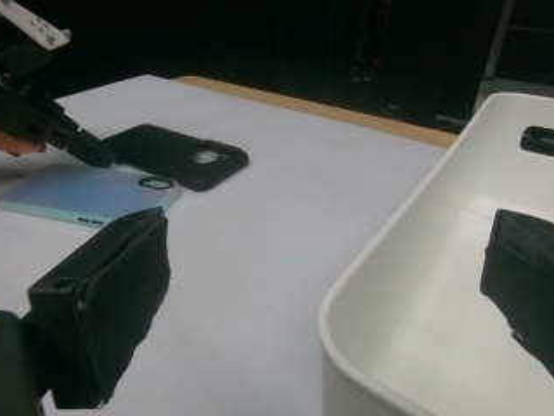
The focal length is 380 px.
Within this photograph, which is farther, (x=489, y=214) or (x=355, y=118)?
(x=355, y=118)

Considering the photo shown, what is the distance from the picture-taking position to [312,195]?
340mm

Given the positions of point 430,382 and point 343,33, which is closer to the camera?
point 430,382

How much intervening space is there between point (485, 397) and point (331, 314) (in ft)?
0.423

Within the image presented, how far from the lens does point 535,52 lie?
152.1cm

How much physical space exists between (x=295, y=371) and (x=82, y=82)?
48.69 inches

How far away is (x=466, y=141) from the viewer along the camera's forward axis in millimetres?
222

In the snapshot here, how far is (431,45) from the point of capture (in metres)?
1.584

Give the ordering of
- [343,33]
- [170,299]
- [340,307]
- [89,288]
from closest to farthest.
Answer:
[89,288]
[340,307]
[170,299]
[343,33]

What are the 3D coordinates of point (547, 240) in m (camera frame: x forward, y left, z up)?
(0.071, -0.052, -0.006)

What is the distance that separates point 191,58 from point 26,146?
1.350 metres

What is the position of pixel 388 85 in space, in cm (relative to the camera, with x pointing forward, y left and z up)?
(202.0, -60.7, 66.3)

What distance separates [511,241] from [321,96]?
5.238ft

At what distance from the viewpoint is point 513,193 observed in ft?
0.987

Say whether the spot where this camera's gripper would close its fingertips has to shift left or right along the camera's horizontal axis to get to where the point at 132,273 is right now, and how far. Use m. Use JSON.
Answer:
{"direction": "left", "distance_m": 0.041}

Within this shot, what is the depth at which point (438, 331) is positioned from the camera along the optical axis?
215 millimetres

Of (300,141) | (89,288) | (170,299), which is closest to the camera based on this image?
(89,288)

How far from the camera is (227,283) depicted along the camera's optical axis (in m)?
0.253

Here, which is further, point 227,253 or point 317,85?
point 317,85

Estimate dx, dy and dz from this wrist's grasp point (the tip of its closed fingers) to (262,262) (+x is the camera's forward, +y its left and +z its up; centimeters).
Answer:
(15.7, 2.2, -3.1)

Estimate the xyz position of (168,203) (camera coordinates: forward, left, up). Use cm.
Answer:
(32.9, 9.4, 0.4)

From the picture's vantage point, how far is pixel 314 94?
1598 millimetres

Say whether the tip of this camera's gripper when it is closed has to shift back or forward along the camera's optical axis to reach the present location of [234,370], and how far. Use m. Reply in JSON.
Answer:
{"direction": "forward", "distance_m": 0.089}

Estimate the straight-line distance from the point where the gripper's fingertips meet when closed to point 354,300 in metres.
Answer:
0.034

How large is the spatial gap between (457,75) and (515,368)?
6.286 ft

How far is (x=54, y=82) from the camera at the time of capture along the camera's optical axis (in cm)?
108.9

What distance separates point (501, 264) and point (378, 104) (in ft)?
7.098
